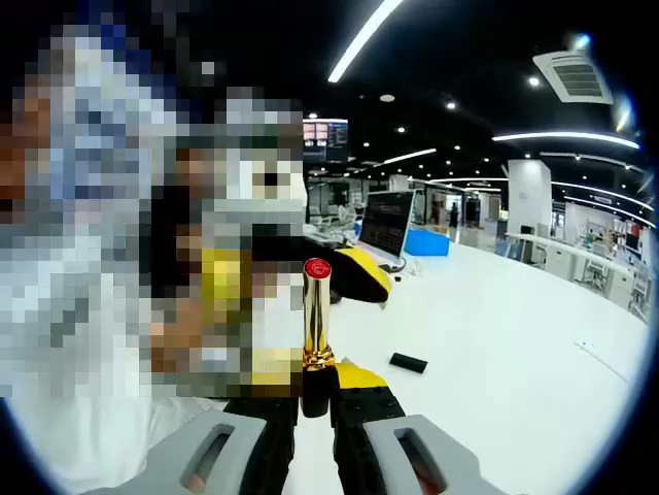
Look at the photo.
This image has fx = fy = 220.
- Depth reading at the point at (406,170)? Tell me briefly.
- 17 feet or so.
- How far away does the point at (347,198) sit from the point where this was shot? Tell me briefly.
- 17 feet from the camera.
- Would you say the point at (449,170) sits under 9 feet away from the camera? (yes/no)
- No
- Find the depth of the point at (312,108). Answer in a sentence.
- The camera is 10 feet from the point at (312,108).
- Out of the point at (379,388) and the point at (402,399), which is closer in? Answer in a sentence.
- Pretty sure it's the point at (379,388).
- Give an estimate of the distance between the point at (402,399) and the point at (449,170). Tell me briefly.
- Looks like 21 feet.
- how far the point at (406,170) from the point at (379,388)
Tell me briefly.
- About 20 feet apart.
